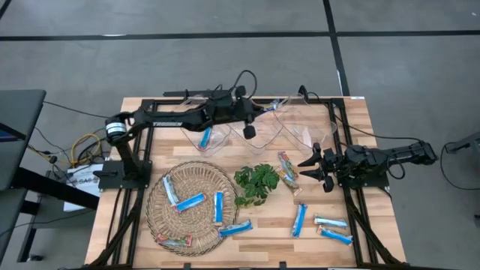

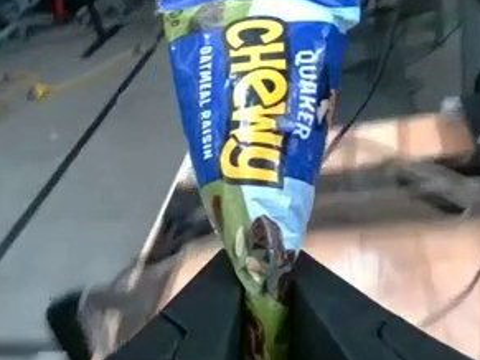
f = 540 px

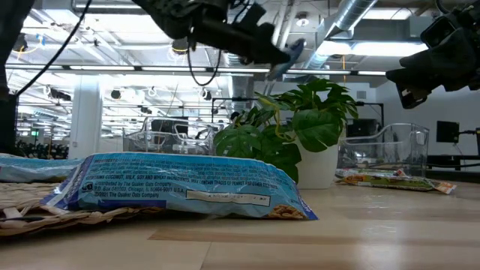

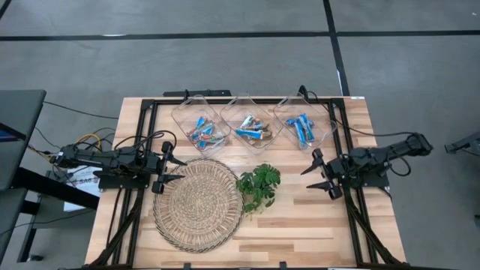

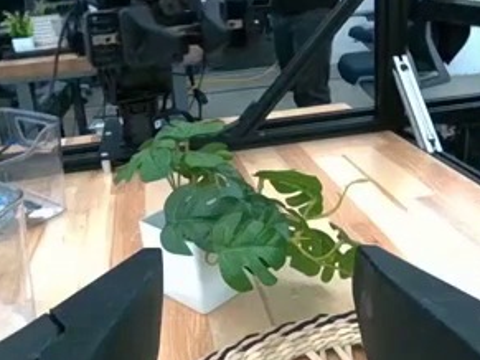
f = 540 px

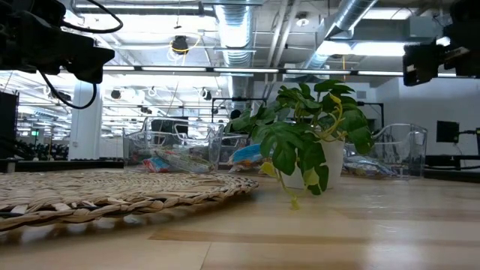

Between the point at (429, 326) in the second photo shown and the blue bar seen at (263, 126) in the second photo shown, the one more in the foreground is the blue bar seen at (263, 126) in the second photo shown.
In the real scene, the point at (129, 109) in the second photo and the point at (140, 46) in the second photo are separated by 1.15 m, point to point.
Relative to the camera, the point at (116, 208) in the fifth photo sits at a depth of 0.61 m.
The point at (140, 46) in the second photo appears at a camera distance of 4.19 m.
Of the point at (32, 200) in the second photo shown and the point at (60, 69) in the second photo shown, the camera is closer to the point at (32, 200) in the second photo shown.
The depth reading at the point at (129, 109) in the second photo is 3.23 m.
